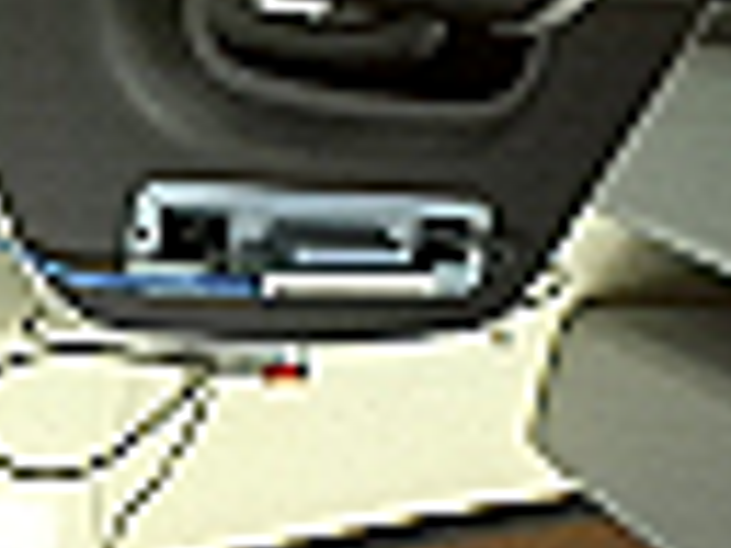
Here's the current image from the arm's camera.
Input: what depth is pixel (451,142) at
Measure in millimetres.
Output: Maybe 605 mm.
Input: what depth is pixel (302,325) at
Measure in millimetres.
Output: Maybe 566 mm.
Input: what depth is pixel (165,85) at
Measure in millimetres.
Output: Maybe 488 mm.
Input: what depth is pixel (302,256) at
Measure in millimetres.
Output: Maybe 535 mm.
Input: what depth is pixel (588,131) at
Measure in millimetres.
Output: Maybe 666 mm.
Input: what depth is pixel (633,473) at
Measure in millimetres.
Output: Maybe 1153 mm.
